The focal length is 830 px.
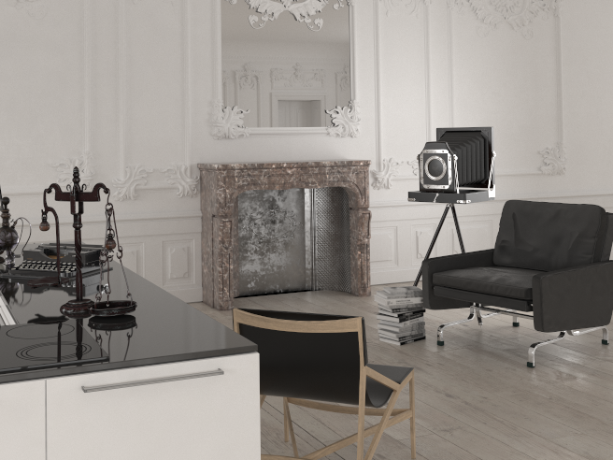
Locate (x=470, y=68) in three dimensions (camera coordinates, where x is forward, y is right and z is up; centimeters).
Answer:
(858, 172, 168)

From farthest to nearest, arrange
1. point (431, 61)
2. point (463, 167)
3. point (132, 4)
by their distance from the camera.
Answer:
point (431, 61)
point (132, 4)
point (463, 167)

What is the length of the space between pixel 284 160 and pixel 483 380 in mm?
3287

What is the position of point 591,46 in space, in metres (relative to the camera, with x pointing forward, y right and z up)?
(9.28, 3.21, 2.06)

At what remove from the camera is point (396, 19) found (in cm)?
815

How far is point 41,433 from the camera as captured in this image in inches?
83.1

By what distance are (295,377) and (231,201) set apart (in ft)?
12.4

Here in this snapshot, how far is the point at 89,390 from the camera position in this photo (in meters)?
2.11

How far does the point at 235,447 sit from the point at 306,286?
18.9ft

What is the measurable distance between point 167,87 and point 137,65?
12.9 inches

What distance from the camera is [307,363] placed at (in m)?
3.39

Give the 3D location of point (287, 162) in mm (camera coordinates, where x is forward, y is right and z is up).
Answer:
(7336, -170, 602)

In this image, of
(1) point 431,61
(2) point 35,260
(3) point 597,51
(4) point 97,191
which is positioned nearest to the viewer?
(4) point 97,191

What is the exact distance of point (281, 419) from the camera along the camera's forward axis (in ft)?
14.6

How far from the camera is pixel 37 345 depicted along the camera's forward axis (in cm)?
232

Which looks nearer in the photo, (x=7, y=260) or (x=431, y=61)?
(x=7, y=260)

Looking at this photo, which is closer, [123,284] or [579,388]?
[123,284]

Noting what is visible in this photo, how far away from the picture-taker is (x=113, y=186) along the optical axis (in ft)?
23.2

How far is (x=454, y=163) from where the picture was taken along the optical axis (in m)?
6.41

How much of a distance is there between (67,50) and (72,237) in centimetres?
158

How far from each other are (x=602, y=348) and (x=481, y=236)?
3.01 metres

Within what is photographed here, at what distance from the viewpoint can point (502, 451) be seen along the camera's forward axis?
4040mm

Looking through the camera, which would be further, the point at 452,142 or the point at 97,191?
the point at 452,142
